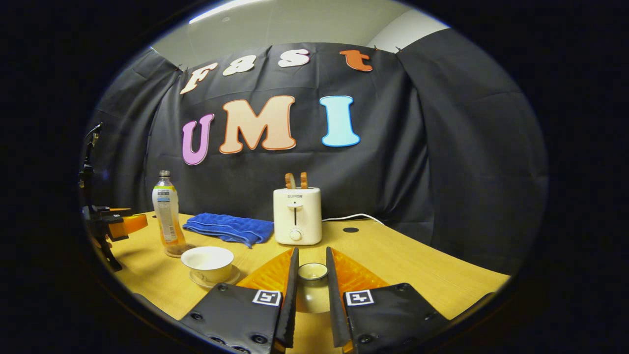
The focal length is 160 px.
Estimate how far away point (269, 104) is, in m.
0.680
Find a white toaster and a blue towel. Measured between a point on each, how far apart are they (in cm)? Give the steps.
White toaster: pixel (296, 202), depth ≈ 39.4 cm
Blue towel: pixel (234, 229), depth ≈ 43.4 cm
Offset across the image ≈ 23.6 cm
Depth offset = 43.4 − 39.4 = 4.0 cm
Distance = √(offset across the image² + depth offset²) = √(23.6² + 4.0²) = 23.9 cm
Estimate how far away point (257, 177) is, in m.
0.708
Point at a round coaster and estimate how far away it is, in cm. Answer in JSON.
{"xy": [237, 273], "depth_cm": 20.3}
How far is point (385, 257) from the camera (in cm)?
29.2
